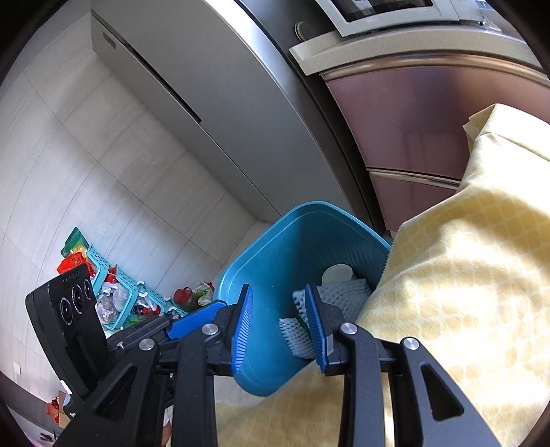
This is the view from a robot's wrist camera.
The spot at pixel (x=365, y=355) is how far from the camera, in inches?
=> around 2.4 in
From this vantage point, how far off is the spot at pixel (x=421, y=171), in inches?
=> around 17.8 in
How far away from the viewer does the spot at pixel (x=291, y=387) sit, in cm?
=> around 10.4 cm
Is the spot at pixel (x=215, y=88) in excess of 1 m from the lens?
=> no
